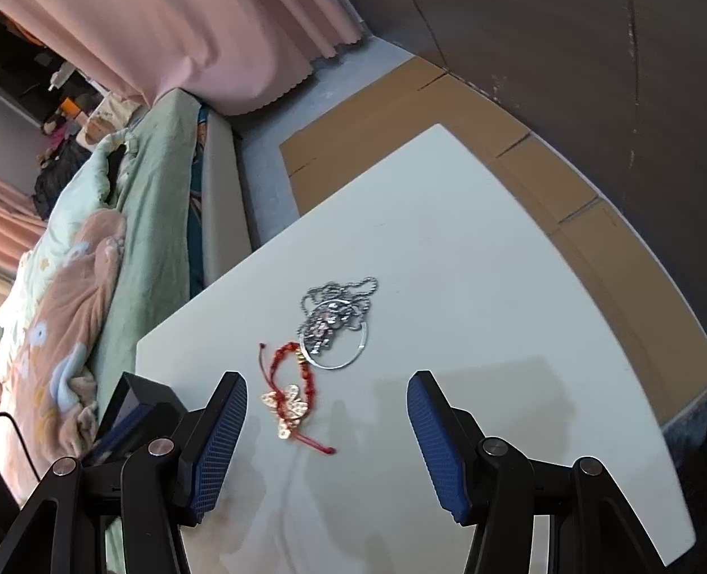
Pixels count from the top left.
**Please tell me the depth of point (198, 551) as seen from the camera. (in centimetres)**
Its depth is about 21.8cm.

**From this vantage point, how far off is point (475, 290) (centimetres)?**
Depth: 21.0cm.

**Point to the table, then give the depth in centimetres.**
(517, 298), 19.3cm

